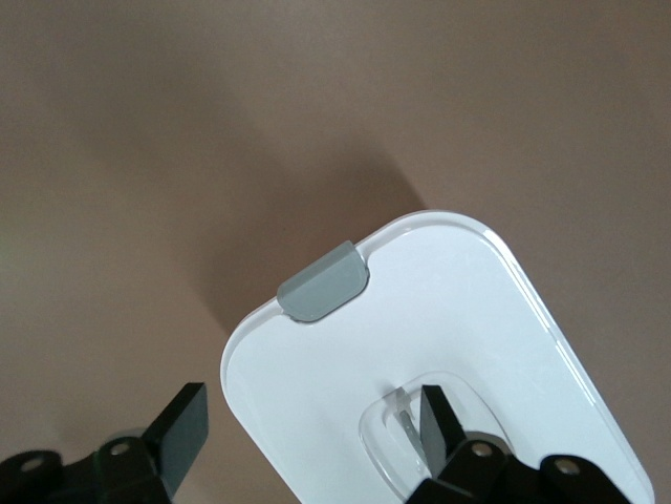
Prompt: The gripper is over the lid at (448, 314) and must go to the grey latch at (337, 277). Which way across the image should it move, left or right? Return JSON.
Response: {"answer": "left"}

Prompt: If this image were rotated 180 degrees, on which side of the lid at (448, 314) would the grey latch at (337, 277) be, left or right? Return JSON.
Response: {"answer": "right"}

